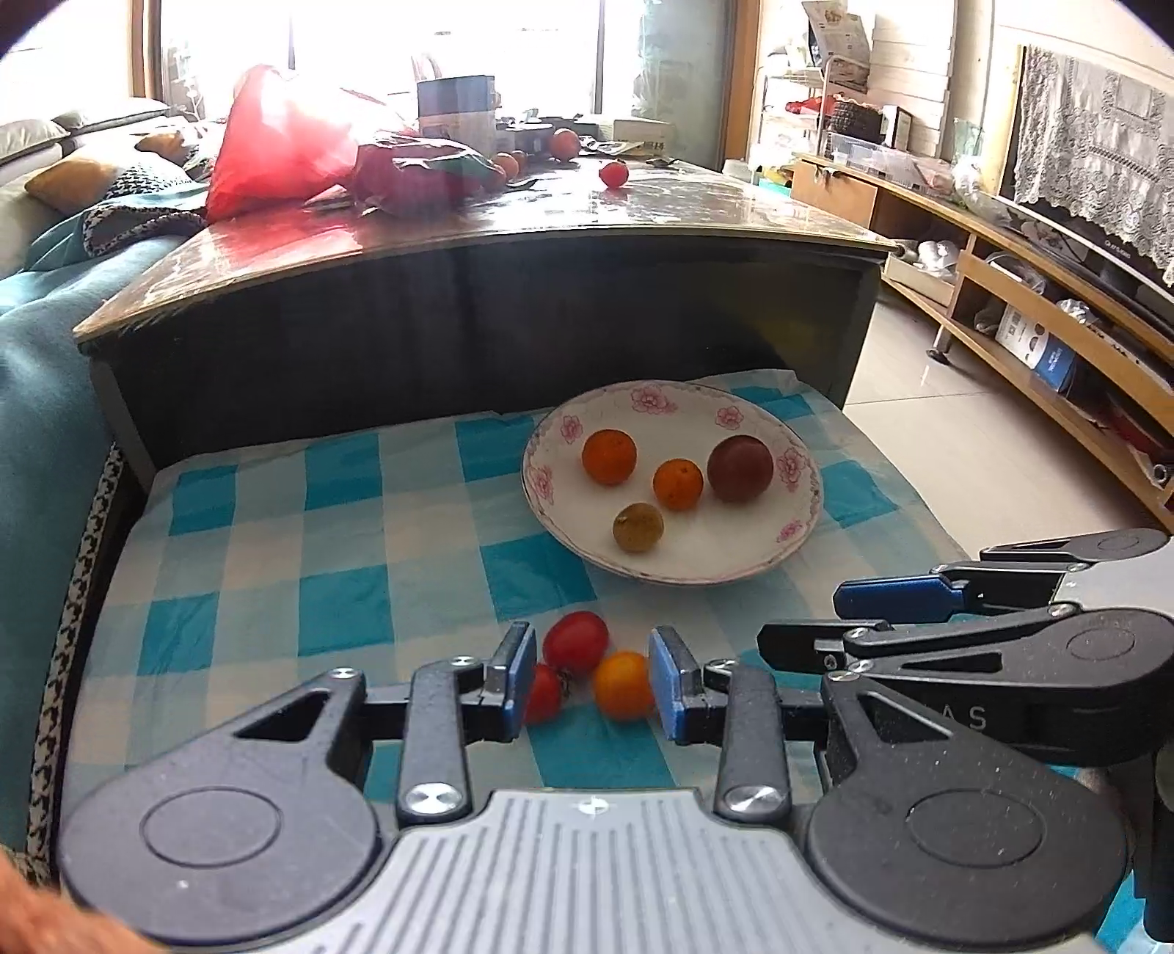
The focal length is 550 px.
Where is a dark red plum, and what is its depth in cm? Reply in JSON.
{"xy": [739, 468], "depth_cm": 31.8}
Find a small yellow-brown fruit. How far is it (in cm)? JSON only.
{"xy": [637, 527], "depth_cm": 29.9}
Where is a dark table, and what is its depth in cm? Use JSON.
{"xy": [514, 243], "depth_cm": 30.8}
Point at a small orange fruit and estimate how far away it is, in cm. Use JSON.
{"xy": [622, 685], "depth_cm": 22.8}
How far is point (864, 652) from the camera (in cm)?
12.9
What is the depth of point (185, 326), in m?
0.27
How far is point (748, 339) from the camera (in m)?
0.42
